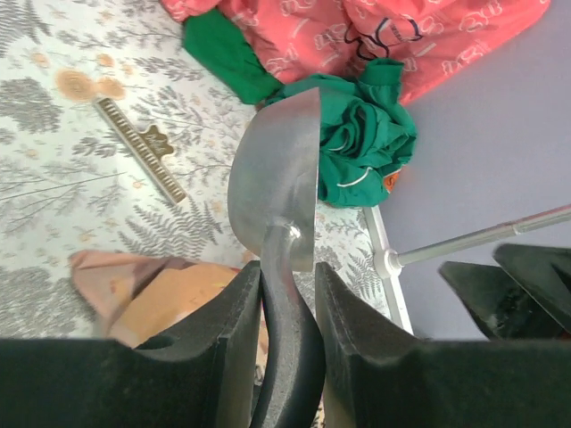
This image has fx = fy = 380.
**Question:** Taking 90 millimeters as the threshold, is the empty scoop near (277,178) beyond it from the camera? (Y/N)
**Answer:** Y

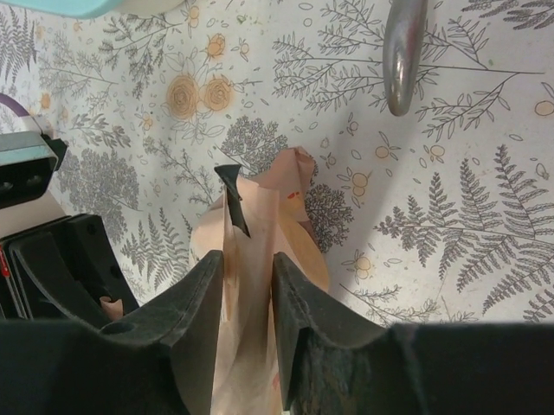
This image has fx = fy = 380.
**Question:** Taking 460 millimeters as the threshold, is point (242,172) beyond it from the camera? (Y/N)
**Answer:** N

